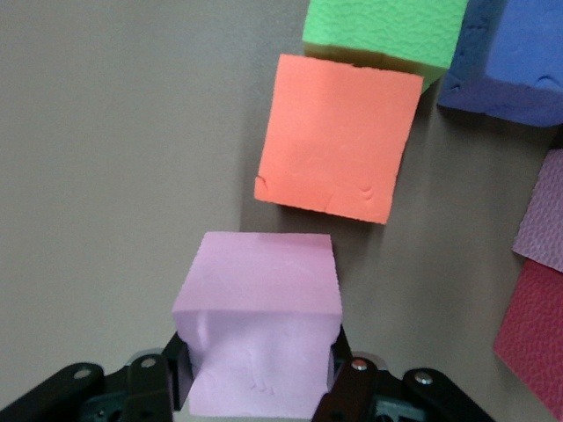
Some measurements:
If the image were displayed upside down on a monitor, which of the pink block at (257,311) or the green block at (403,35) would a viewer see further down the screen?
the green block
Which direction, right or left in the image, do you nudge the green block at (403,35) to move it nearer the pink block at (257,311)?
left
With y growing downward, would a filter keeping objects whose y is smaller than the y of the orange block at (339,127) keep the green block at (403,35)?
yes
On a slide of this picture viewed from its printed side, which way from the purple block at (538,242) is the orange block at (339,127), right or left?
left
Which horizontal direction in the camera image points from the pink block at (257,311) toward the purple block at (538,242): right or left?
right
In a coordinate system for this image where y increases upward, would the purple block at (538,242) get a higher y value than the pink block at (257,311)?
yes
